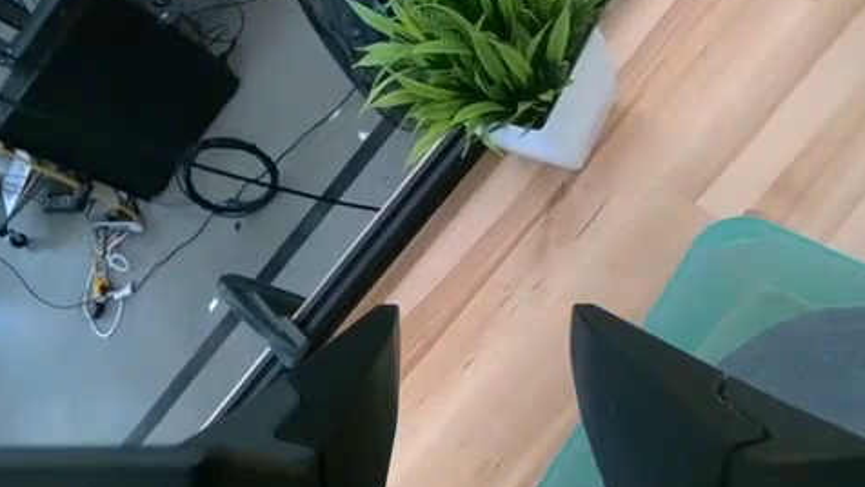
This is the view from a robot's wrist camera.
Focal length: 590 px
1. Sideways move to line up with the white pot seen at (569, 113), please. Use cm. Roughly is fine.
right by 6 centimeters
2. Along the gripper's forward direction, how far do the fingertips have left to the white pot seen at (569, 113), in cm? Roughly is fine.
22 centimeters
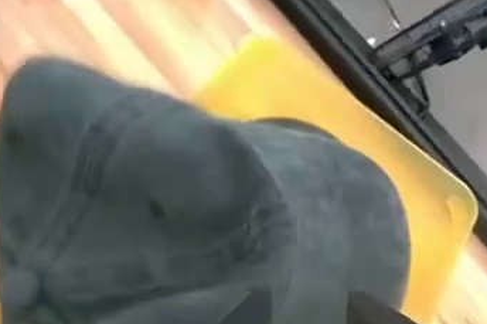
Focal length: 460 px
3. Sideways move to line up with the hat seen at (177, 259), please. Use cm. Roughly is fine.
left by 5 centimeters
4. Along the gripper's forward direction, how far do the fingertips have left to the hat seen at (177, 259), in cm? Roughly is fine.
8 centimeters
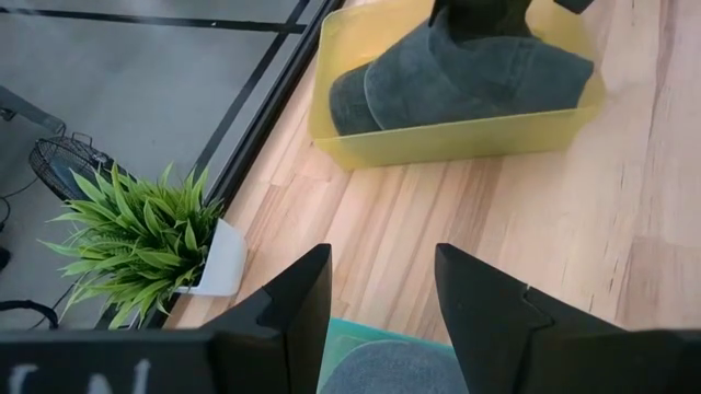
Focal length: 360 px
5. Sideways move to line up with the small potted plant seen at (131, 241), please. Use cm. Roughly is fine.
left by 17 centimeters
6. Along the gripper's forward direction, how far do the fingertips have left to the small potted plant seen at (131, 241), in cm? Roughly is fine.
14 centimeters
